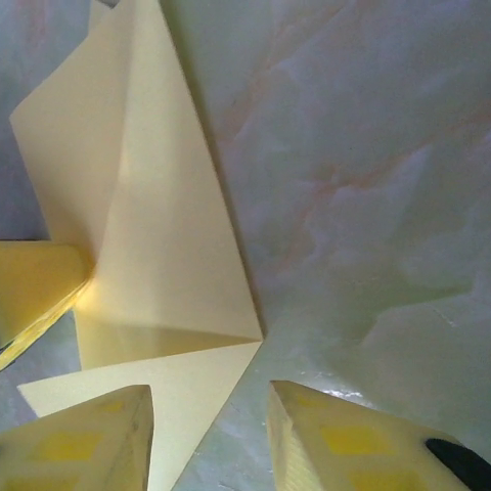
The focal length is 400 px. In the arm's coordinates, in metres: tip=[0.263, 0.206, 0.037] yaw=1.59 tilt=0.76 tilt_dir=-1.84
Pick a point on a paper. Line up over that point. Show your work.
Paper: at (112, 142)
Spot straight below the gripper: (270, 359)
Offset right in the image ~ -0.062 m
Offset up in the image ~ 0.061 m
Image right, in the arm's axes = (cos(yaw), sin(yaw)) = (cos(1.59), sin(1.59)) = (-0.019, 1.000)
Image up, in the arm's axes = (-sin(yaw), cos(yaw)) = (-1.000, -0.019)
Move = offset right * image right + offset up * image up = -0.062 * (-0.019, 1.000) + 0.061 * (-1.000, -0.019) = (-0.060, -0.063) m
Target = tip + move = (0.263, 0.206) + (-0.060, -0.063) = (0.203, 0.143) m
Distance to move = sqrt((-0.060)**2 + (-0.063)**2) = 0.087 m
Lined up to begin with (within 0.02 m)? 0.087 >= 0.02, so no
